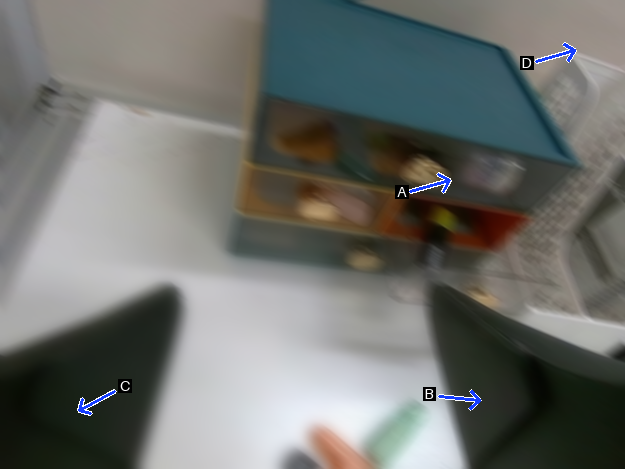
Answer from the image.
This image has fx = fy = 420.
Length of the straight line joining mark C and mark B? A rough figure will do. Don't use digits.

Nine centimetres

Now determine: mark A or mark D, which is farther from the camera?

Mark D

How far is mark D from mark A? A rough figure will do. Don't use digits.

Thirty-seven centimetres

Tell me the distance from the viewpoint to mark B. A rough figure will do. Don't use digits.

Ten centimetres

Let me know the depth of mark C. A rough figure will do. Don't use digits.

Nine centimetres

